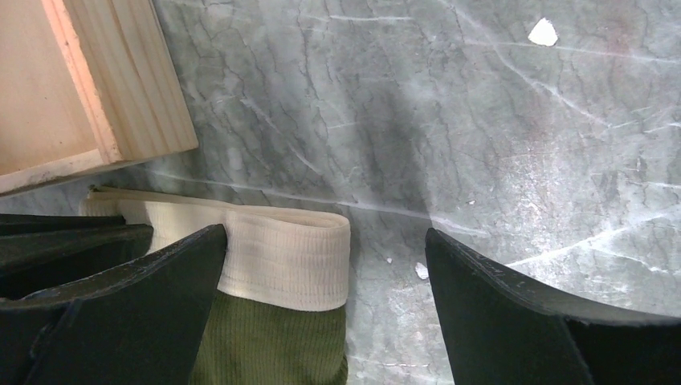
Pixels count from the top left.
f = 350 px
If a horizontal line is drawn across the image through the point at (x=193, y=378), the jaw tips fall above it.
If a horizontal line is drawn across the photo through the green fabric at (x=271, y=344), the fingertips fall above it.
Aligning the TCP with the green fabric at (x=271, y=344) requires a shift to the left.
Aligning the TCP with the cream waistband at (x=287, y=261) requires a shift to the left.
